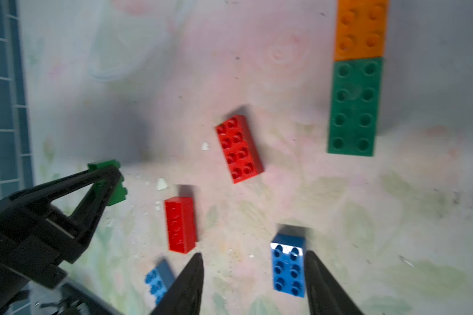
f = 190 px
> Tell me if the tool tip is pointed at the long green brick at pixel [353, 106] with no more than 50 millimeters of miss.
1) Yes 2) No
2
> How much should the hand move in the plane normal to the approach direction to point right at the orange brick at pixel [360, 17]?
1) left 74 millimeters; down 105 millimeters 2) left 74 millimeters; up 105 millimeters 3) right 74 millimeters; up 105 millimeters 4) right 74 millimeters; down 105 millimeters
3
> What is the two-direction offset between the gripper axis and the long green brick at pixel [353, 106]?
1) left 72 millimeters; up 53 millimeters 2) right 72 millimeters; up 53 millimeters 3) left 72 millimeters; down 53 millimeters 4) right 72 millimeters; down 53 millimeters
2
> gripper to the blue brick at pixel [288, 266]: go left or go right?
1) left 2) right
2
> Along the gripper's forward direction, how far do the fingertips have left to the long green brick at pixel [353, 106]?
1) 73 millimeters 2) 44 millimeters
1
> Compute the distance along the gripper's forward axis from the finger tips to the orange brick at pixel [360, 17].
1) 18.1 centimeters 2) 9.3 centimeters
2
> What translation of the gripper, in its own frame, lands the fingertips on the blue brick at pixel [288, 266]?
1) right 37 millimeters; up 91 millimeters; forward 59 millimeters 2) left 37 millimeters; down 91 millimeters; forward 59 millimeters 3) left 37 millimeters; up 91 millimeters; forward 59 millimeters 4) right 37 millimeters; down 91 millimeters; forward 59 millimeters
4
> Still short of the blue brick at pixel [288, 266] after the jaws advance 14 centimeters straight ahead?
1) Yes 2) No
2
